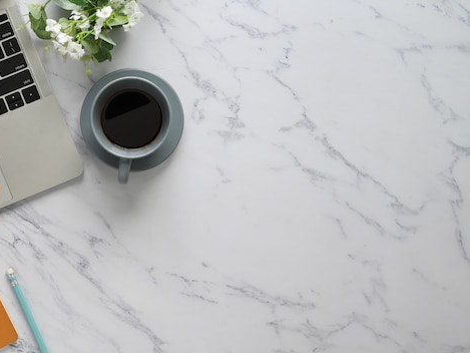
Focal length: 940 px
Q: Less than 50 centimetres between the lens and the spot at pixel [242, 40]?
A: no
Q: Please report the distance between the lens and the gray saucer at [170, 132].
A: It's roughly 106.9 centimetres from the lens.
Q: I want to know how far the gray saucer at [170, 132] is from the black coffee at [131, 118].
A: About 5.1 centimetres apart.
